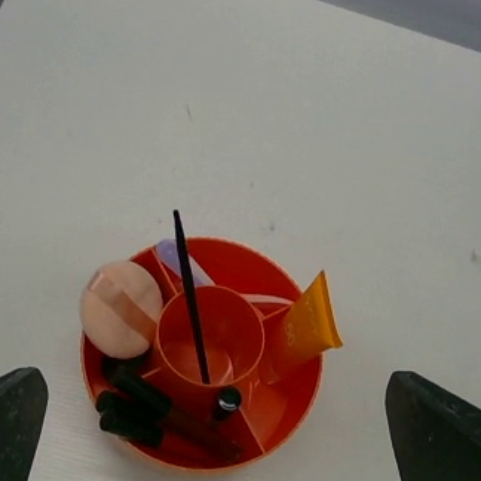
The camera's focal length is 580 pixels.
Suppose the thin stick seen at <202, 355> leans over sideways onto the orange-white tube seen at <305, 333>. Which side of the thin stick seen at <202, 355> should be propped, right or left, camera's view? Answer: Right
After turning the image 90 degrees clockwise, is the thin stick seen at <202, 355> above or below the orange-white tube seen at <305, 333>? Answer: Above
